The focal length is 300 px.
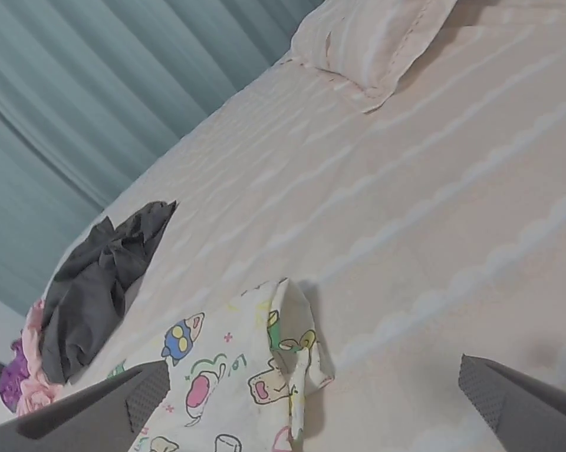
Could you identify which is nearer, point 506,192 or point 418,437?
point 418,437

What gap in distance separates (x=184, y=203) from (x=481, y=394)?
2.058ft

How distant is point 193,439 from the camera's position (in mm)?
198

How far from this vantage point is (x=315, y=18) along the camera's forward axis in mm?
744

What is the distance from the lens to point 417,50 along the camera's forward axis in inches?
14.69

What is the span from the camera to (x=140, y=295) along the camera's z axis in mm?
473

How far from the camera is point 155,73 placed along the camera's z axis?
1.35 metres

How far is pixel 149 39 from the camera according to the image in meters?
1.25

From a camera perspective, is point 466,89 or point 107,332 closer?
point 466,89

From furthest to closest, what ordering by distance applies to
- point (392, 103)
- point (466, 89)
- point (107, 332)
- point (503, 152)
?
1. point (107, 332)
2. point (392, 103)
3. point (466, 89)
4. point (503, 152)

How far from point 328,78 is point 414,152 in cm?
36.9

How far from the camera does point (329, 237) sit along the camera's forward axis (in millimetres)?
282

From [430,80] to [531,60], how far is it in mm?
130

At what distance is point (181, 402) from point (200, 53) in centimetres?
150.6

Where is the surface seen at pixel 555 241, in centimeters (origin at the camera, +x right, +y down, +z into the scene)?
(16.8, 1.1, 14.7)

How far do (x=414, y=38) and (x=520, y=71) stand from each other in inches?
7.08

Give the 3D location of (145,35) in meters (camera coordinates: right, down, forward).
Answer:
(-0.667, -0.895, 1.239)

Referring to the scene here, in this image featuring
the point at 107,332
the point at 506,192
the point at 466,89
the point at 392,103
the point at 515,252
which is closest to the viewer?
the point at 515,252

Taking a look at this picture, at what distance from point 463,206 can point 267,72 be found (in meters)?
1.03

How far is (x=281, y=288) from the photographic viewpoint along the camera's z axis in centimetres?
23.2

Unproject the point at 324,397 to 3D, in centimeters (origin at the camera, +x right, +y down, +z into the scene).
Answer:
(2.6, 11.3, 18.4)

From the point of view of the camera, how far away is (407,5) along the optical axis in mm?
362

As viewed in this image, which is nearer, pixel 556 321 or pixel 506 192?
pixel 556 321
